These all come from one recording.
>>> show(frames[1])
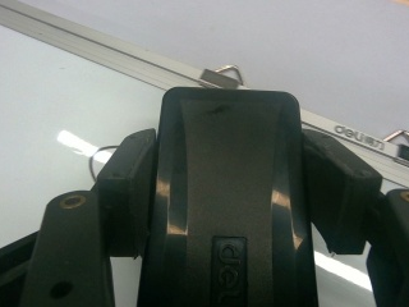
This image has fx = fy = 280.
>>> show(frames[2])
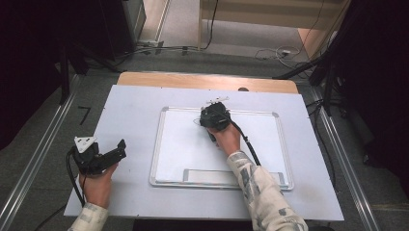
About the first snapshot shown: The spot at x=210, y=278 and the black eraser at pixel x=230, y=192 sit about 2.4 centimetres from each other.
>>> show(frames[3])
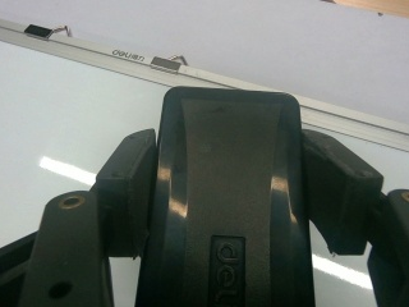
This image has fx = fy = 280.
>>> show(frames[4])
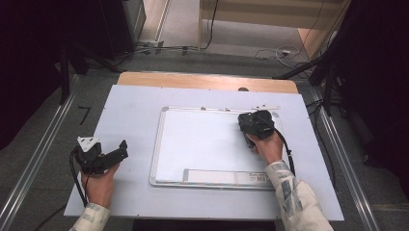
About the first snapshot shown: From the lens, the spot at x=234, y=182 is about 8.4 centimetres away.
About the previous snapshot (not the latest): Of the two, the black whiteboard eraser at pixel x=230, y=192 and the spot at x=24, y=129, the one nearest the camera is the black whiteboard eraser at pixel x=230, y=192.
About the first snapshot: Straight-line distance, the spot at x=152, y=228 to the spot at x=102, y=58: 9.7 centimetres.
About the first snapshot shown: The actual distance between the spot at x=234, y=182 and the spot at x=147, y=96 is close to 7.0 centimetres.
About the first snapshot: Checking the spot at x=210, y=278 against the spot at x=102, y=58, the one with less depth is the spot at x=210, y=278.
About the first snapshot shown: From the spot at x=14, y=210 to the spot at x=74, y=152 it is 3.2 centimetres.
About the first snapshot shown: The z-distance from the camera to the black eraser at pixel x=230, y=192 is 8.2 centimetres.
